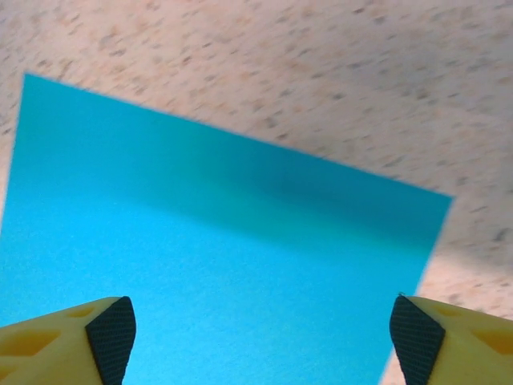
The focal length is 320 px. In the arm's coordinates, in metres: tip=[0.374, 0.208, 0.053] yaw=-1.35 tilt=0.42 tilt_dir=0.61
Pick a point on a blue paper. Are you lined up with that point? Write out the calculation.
Blue paper: at (262, 258)
Going straight down, the gripper lands at: (278, 268)
Offset right in the image ≈ -0.007 m
Offset up in the image ≈ 0.005 m
Image right, in the arm's axes = (cos(yaw), sin(yaw)) = (cos(-1.35), sin(-1.35)) = (0.219, -0.976)
Image up, in the arm's axes = (-sin(yaw), cos(yaw)) = (0.976, 0.219)
Move = offset right × image right + offset up × image up = -0.007 × (0.219, -0.976) + 0.005 × (0.976, 0.219) = (0.003, 0.008) m
New position = tip + move = (0.374, 0.208) + (0.003, 0.008) = (0.377, 0.216) m
Distance to move = √(0.003² + 0.008²) = 0.009 m
Lined up (within 0.02 m)? 0.009 < 0.02, so yes
